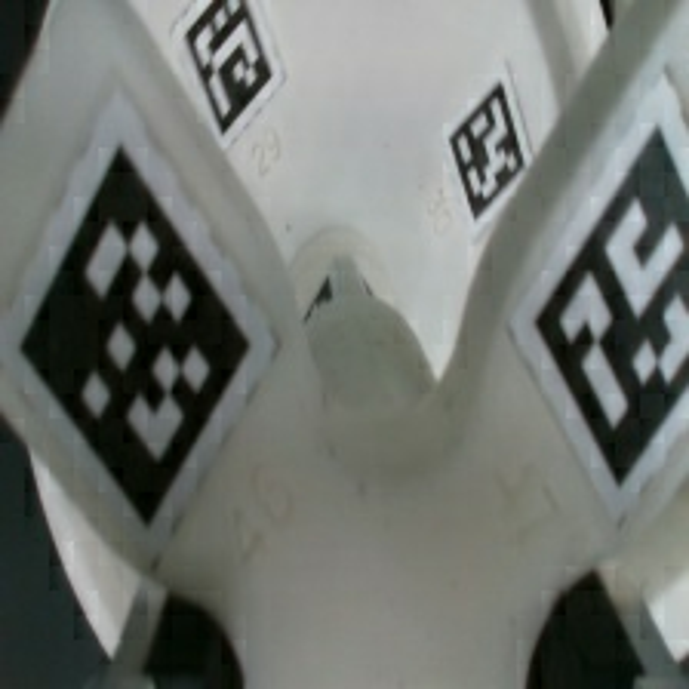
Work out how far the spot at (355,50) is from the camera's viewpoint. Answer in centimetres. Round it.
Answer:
16
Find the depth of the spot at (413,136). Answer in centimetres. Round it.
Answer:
17
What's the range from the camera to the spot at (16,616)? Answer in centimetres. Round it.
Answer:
18
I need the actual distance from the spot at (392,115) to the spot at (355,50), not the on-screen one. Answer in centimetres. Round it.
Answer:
2
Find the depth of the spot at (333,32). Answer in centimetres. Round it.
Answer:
16
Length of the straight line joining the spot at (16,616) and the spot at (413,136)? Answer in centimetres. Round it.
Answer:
18
